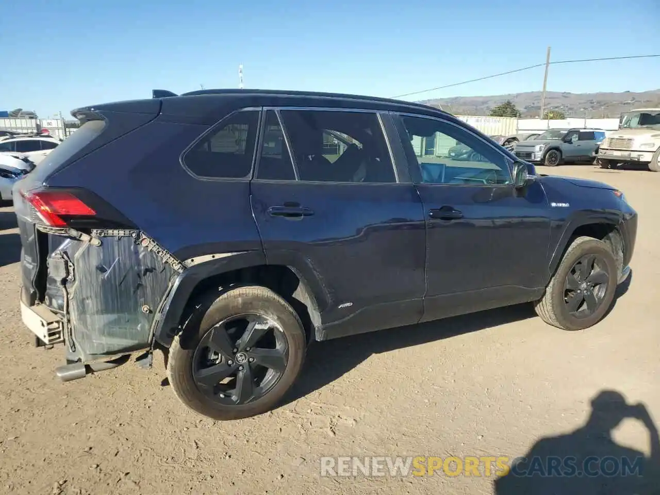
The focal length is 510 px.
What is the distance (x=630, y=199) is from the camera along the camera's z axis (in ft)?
39.4

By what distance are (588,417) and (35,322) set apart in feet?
11.2

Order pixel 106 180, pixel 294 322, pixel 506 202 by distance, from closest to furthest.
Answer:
1. pixel 106 180
2. pixel 294 322
3. pixel 506 202

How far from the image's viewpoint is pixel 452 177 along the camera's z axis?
3.82 metres

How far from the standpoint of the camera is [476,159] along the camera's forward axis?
3.99 meters

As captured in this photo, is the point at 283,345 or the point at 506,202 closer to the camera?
the point at 283,345

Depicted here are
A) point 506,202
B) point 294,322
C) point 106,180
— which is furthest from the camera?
point 506,202

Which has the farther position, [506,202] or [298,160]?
[506,202]

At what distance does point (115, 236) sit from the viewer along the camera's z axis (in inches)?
102

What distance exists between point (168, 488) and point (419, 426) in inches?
58.2

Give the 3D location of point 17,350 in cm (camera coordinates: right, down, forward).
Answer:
(-246, 81, 399)

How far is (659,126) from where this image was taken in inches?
778

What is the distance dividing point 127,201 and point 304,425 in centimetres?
168

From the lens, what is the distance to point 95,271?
2.61 m

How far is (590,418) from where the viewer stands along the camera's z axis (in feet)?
10.5

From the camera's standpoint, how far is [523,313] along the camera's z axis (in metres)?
4.96

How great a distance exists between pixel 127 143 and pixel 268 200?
2.70ft

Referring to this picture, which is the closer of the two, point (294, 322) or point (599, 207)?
point (294, 322)

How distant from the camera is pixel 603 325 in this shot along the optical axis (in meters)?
4.68

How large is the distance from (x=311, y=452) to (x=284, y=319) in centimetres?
77

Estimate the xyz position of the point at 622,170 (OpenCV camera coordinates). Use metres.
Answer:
(11.89, -3.11, 20.59)

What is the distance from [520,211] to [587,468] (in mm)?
1868

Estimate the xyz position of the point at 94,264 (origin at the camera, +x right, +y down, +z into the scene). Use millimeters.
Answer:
(-1206, 86, 2596)
